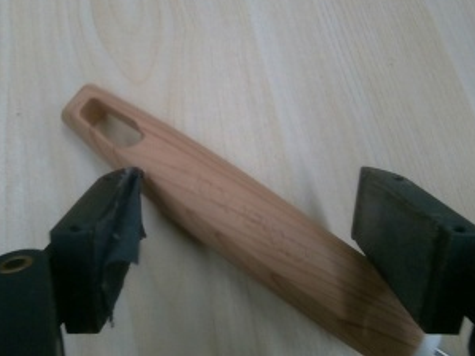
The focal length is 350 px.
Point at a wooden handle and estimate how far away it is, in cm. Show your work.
Pixel: (215, 201)
Endpoints: (223, 254), (268, 190)
Size in the image = √((268 − 223)² + (254 − 190)²) = 78 px
True size ≈ 2.2 cm
Depth = focal length × true size / size in the image = 350 × 2.2 / 78 = 9.9 cm
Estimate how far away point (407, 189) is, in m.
0.076
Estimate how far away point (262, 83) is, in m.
0.129
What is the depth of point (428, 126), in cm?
13.2
